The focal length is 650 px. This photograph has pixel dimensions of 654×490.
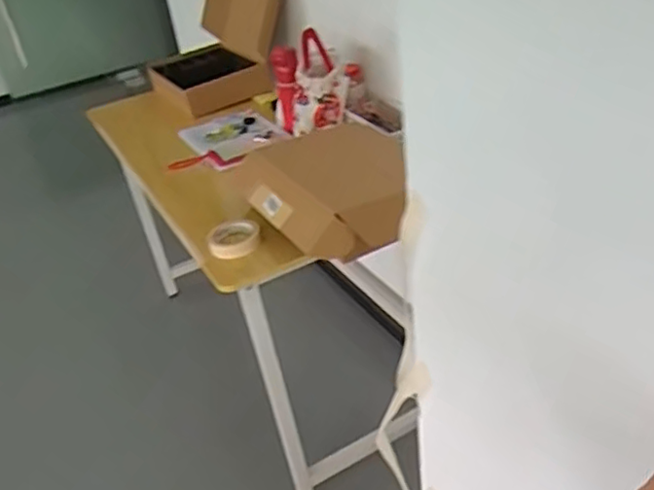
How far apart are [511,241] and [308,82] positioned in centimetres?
99.6

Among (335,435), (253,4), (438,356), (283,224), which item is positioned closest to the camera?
(438,356)

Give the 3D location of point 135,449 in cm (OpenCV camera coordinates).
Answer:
(-48.1, 51.6, 165.5)

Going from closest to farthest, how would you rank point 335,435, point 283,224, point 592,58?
point 592,58, point 283,224, point 335,435

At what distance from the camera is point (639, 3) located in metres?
0.48

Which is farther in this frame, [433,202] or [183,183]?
[183,183]

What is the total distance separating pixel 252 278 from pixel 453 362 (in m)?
0.63

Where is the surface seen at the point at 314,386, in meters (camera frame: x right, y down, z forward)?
(-0.040, 0.473, 2.164)

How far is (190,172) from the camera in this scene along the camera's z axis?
154.4 cm

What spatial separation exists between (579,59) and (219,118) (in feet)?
4.38

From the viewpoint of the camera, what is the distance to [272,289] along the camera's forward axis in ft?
6.42

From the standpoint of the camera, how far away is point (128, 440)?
165.2 cm

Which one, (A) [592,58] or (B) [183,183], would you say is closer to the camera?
(A) [592,58]

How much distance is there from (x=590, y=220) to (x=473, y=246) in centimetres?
10.7

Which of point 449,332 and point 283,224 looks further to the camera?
point 283,224

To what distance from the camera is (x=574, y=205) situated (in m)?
0.54

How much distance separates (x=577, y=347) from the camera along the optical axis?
564mm

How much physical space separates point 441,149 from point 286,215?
0.66 meters

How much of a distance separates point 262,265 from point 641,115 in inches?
32.13

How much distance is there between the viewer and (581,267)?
21.62 inches

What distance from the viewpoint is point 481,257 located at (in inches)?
23.49

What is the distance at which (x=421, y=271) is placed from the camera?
2.059 ft

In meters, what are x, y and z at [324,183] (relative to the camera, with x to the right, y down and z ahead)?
(-0.005, -0.128, 1.337)
